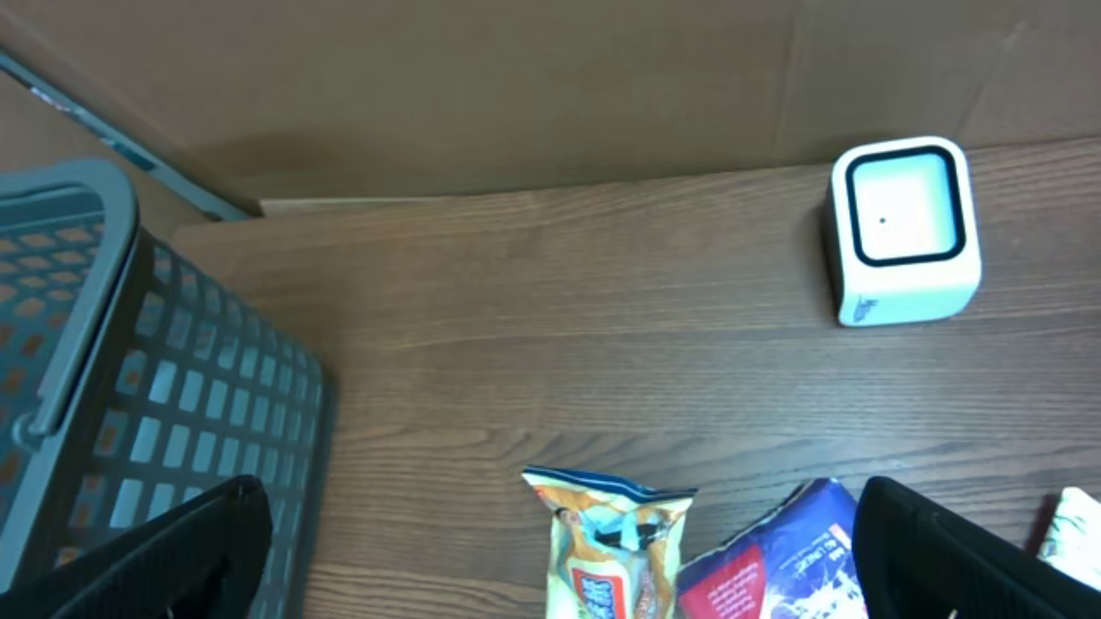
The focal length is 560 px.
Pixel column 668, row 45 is 5.8 inches above the table.
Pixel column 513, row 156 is 1.2 inches above the table.
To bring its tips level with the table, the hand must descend 14.7 inches.
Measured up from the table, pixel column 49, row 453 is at 10.8 inches.
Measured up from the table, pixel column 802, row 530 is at 2.2 inches.
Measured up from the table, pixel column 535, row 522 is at 0.0 inches.
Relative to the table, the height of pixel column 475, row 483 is 0.0 inches.
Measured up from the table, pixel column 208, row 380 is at 7.0 inches.
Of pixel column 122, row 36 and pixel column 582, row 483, pixel column 122, row 36 is higher.
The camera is 18.5 inches above the table.
